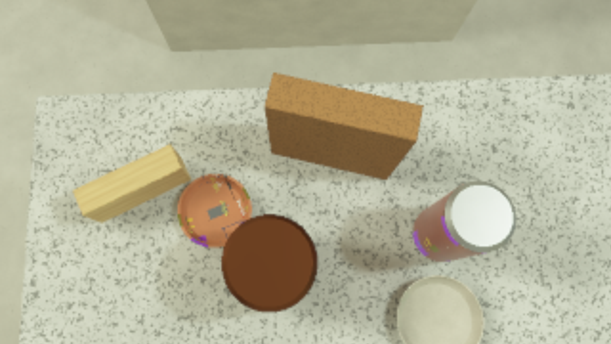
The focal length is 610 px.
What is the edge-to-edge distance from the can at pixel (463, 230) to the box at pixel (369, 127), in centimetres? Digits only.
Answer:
4.4
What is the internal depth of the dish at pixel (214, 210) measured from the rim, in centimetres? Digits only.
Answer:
0.9
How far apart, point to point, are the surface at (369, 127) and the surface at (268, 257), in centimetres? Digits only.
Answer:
12.5
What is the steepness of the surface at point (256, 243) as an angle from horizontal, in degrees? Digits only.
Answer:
0
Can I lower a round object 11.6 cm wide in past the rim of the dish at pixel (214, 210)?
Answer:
No.
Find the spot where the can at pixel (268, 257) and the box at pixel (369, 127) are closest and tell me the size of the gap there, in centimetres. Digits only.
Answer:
6.9
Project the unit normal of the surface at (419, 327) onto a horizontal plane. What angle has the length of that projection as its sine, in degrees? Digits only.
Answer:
0
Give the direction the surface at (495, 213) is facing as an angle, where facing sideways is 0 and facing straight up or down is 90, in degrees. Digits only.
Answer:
90
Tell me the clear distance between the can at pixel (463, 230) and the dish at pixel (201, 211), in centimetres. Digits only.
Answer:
15.2
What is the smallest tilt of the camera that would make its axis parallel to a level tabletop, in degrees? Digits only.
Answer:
78
